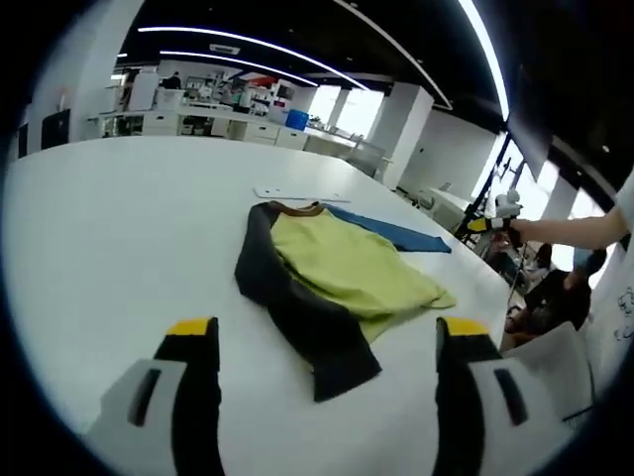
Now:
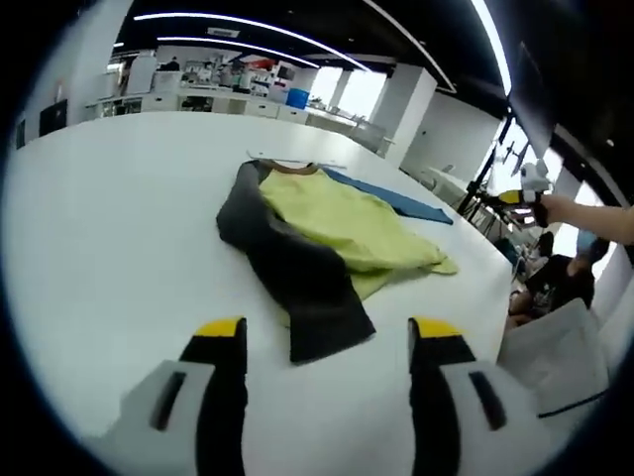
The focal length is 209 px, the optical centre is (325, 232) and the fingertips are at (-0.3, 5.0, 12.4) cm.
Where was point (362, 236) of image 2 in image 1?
[367, 283]
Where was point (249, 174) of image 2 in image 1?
[259, 220]
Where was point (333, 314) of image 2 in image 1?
[345, 357]
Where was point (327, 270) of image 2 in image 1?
[341, 326]
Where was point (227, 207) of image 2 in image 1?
[243, 262]
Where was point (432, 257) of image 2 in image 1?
[431, 295]
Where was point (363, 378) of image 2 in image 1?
[372, 408]
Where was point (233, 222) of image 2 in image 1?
[251, 279]
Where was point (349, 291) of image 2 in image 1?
[358, 335]
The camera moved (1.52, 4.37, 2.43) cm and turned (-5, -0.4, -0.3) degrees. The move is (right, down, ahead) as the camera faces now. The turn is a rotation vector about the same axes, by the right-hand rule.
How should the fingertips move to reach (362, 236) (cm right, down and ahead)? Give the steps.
In image 1: (367, 283)
Lens distortion: small
With the camera's turn undone = (367, 283) rotated by (5, 0.4, 0.3) degrees = (368, 264)
Shift in y = 264 - 236 = 28 px
Pixels from centre = 264 - 232 = 32 px
Depth = (focal length * move down - pixels from centre * move ahead) / shift = (209 * 4.37 - 32 * 2.43) / 28 = (913.33 - 77.76) / 28 = 835.57 / 28 = 29.8 cm
Right of the camera = (x - centre x) * depth / focal length = (362 - 325) * 29.8 / 209 = 5.3 cm
Down from the camera = (y - centre y) * depth / focal length = (236 - 232) * 29.8 / 209 = 0.6 cm
From the fingertips = (right, down, depth) - fingertips = (5.3, 0.6, 29.8) - (-0.3, 5.0, 12.4) = (5.6, -4.4, 17.4) cm
Between the fingers? no
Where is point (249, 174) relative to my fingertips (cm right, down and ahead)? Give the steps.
In image 1: (259, 220)
Lens distortion: too large to triangulate
Depth ≈ 29.3 cm
Right of the camera ≈ -11.5 cm
Down from the camera ≈ -8.8 cm
From the fingertips = (right, down, depth) - fingertips = (-11.5, -8.8, 29.3) - (-0.3, 5.0, 12.4) = (-11.2, -13.8, 16.9) cm
Between the fingers? no
